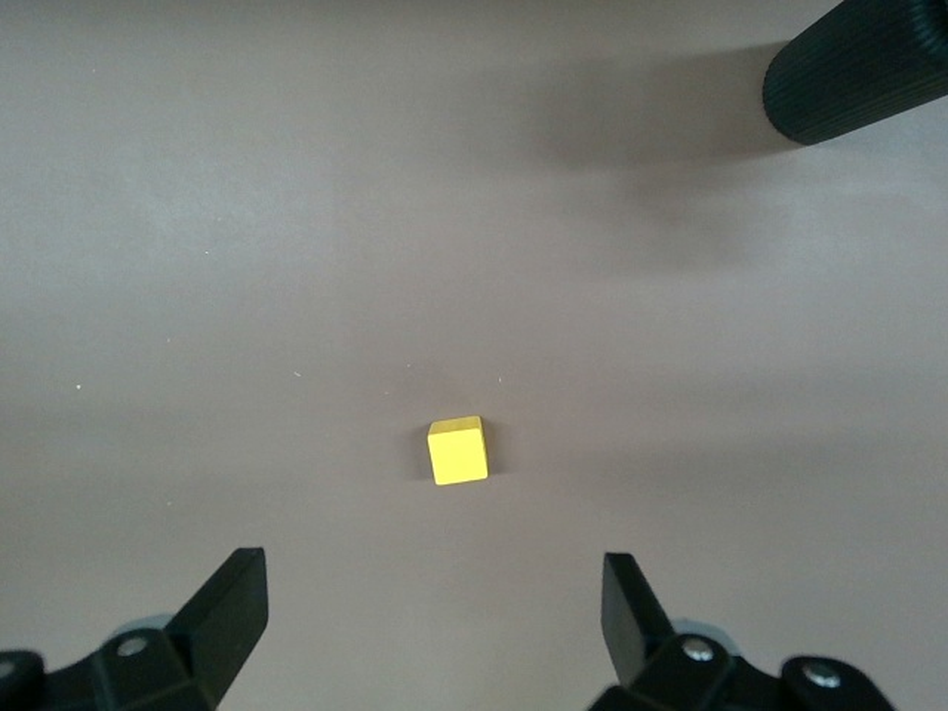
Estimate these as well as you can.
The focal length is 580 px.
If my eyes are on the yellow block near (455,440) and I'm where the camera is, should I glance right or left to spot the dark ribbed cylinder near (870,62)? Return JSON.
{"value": "right"}
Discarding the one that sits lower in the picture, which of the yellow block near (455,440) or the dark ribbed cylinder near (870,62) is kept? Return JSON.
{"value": "the dark ribbed cylinder"}
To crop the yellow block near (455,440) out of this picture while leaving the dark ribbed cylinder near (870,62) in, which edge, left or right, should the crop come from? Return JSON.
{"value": "left"}
